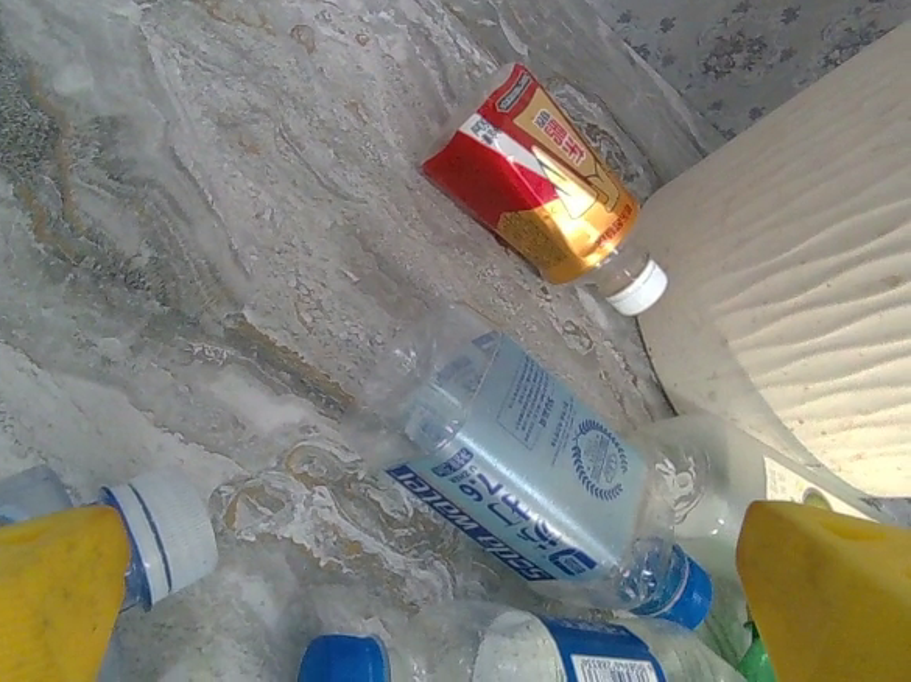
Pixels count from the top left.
Prompt: Measured directly from the gripper's fingertips, is the blue label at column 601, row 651 at most 300 millimeters away? Answer yes or no.
Response: Yes.

Prompt: Taking the blue label as the reference point, is the bottle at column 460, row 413 to the right or to the left in the picture?
Response: Left.

Prompt: Image-space vertical direction of the blue label relative to the bottle: up or down?
Response: Down.

